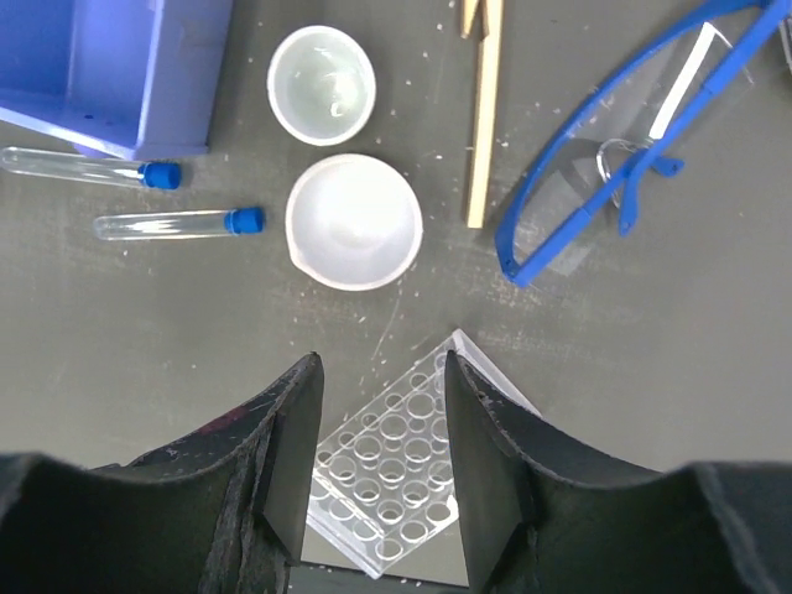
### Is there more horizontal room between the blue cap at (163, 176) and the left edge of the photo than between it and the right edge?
no

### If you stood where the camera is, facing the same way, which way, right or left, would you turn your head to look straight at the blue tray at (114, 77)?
left

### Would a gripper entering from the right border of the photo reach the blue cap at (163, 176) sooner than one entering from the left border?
no

